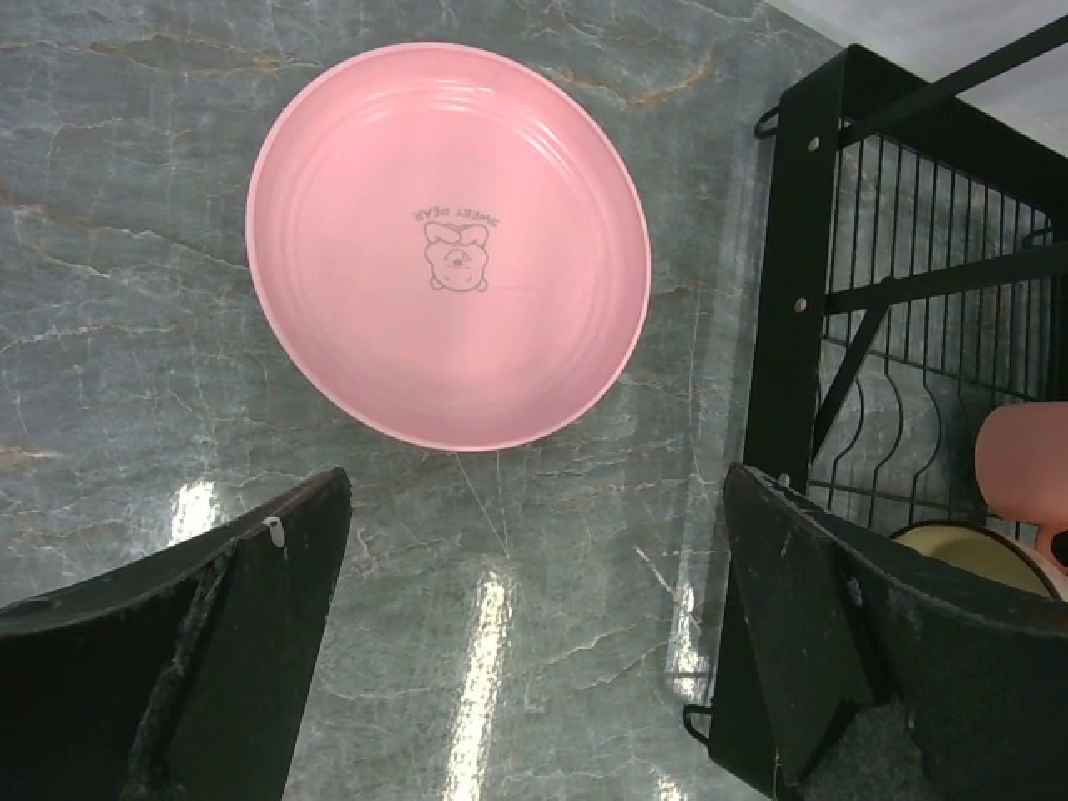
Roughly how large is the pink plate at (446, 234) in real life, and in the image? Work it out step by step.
Actual size: about 19.7 cm
Edge pixels: (448, 45), (448, 449)
Size in the image = 449 - 45 = 404 px
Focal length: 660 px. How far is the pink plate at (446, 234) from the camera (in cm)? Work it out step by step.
Distance = focal length * actual size / size in the image = 660 * 19.7 / 404 = 32.2 cm
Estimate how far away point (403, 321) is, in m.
0.321
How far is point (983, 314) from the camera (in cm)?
48.5
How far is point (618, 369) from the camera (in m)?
0.339
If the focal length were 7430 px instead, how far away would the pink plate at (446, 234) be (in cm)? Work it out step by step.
Distance = focal length * actual size / size in the image = 7430 * 19.7 / 404 = 362.3 cm
